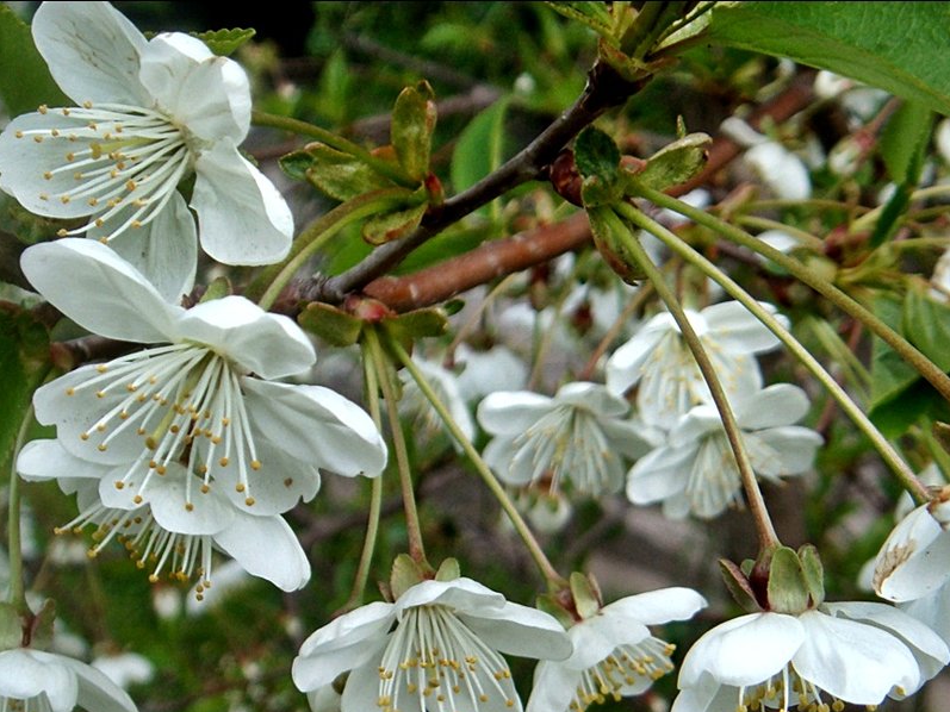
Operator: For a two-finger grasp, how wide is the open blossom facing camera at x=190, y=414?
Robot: About 1.2 in
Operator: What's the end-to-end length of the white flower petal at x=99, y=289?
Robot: About 0.5 in
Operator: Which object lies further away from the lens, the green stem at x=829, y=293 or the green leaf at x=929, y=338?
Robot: The green leaf
